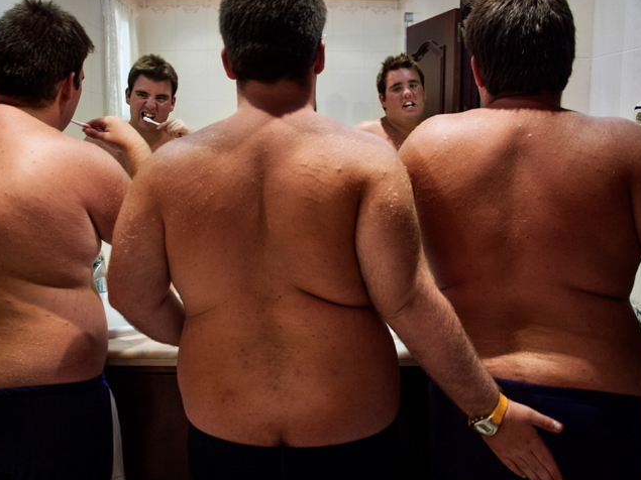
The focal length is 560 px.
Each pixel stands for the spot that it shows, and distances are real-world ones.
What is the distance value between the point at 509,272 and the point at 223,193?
0.44 m

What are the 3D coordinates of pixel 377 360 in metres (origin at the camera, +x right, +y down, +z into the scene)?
(0.08, 0.17, 0.79)

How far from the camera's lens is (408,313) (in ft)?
2.43

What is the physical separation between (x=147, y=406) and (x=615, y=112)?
1373 mm

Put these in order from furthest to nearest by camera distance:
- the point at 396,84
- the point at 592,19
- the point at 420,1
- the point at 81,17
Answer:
the point at 420,1 > the point at 81,17 > the point at 396,84 > the point at 592,19

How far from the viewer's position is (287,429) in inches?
30.0

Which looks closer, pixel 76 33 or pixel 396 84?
pixel 76 33

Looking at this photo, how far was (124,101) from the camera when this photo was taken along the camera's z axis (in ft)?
8.77

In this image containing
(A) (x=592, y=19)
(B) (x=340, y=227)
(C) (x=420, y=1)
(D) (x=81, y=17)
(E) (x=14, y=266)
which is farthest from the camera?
(C) (x=420, y=1)

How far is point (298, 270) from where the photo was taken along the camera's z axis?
721 mm

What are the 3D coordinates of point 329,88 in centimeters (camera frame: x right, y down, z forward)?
(5, -87, 318)

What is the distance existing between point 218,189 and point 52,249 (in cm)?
38

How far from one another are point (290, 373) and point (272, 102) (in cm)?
36

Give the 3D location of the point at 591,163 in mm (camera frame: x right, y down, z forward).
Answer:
(378, -107, 795)

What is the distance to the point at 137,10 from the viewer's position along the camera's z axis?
2.90 metres

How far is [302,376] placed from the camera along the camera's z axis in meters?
0.75

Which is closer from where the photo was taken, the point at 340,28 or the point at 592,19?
the point at 592,19

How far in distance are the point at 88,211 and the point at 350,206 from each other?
0.51 m

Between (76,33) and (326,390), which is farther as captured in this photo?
(76,33)

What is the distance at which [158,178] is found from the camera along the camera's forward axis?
2.32 ft

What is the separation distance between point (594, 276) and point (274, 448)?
1.71ft

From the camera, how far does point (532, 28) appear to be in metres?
0.81

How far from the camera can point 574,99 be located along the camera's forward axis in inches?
63.5
